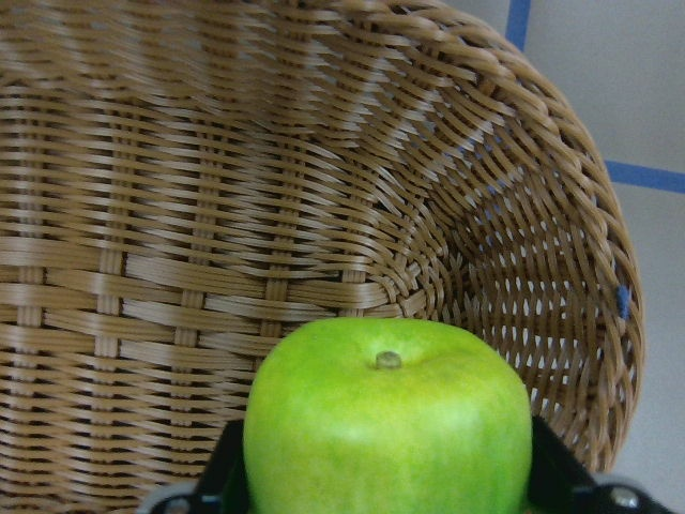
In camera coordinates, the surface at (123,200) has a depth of 0.196 meters.
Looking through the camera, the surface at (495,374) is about 0.137 meters away.
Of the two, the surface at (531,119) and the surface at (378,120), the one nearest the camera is the surface at (531,119).
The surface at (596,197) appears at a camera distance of 0.167 meters.
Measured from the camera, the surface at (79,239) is 0.194 meters away.
